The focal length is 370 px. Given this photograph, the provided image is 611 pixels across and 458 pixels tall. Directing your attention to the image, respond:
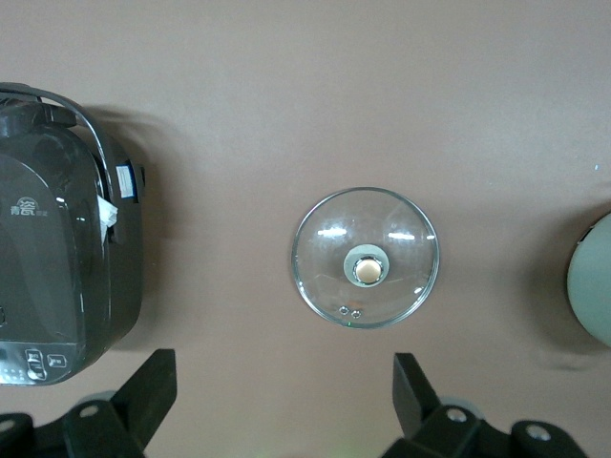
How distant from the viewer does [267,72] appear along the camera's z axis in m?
0.565

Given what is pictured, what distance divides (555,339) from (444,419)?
654mm

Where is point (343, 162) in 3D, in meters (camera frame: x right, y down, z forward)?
(0.055, -0.111, 0.585)

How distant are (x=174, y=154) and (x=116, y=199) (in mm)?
147

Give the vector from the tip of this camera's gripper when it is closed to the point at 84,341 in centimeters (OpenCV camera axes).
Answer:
(-27.3, 7.5, 30.0)

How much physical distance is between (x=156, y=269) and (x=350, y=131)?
1.307ft

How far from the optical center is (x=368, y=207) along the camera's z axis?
593 millimetres

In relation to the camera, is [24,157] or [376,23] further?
[376,23]

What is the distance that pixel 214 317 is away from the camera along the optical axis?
25.32 inches

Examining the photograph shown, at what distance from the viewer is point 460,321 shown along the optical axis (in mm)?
623

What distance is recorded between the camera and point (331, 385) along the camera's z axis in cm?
65.7

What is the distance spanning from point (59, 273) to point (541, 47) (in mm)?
720

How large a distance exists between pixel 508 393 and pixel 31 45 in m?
0.972

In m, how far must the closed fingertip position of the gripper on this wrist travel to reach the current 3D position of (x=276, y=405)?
0.565

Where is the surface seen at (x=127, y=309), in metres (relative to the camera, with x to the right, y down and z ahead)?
(-0.268, 0.113, 0.545)

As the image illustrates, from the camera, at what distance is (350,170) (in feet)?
1.923

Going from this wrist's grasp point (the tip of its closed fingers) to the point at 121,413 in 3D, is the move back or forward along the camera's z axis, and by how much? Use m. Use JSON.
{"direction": "back", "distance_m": 0.052}

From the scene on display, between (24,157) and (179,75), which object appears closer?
(24,157)

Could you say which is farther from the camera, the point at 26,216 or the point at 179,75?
the point at 179,75

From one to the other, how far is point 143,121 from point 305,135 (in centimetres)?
25.8

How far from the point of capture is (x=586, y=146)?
0.562 meters

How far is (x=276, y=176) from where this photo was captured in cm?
59.4

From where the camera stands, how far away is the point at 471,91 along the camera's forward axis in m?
0.556

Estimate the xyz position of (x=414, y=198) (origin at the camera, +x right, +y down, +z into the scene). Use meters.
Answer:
(0.169, -0.055, 0.590)

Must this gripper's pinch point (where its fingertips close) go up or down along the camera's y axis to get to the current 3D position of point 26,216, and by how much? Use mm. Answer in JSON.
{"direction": "up", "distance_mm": 81}
